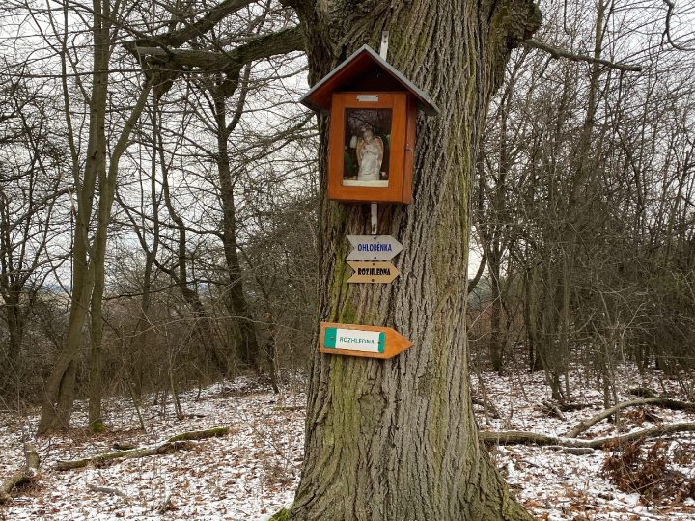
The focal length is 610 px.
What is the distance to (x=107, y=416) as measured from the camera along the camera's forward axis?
415 inches

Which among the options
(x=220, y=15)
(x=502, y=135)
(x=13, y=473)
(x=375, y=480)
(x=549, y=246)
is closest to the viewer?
(x=375, y=480)

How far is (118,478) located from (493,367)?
804 centimetres

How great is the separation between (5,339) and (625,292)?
10865 mm

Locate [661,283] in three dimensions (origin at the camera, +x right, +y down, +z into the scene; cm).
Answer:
(510, 37, 979)

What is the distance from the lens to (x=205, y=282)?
12222 mm

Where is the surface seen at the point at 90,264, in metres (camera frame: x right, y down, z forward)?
(-4.02, 0.07, 9.57)

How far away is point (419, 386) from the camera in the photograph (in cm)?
274

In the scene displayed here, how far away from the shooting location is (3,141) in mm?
10051

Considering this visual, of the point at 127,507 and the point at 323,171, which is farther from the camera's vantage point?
the point at 127,507

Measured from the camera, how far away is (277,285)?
1221 cm

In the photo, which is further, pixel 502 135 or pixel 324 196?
pixel 502 135

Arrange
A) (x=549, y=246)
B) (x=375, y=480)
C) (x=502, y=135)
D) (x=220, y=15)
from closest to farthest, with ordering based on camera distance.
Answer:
(x=375, y=480) → (x=220, y=15) → (x=549, y=246) → (x=502, y=135)

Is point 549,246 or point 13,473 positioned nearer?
point 13,473

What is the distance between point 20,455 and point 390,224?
23.7ft

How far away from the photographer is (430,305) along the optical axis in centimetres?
276

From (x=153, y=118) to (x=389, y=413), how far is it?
28.6ft

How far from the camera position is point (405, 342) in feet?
8.90

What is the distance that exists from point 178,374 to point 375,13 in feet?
37.5

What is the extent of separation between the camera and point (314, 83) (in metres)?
3.16

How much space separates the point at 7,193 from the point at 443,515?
1037cm

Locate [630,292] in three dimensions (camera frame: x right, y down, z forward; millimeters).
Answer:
(4231, 483, 9026)

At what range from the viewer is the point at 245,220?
12038 millimetres
